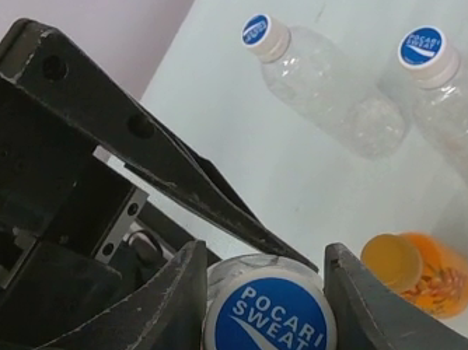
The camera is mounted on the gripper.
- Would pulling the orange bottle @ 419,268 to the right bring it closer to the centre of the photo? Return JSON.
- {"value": "no"}
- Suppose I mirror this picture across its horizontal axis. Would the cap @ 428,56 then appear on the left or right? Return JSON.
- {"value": "right"}
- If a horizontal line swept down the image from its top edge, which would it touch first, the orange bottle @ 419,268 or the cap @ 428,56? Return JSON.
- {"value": "the cap"}
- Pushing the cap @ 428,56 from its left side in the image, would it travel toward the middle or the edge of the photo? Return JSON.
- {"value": "the edge"}
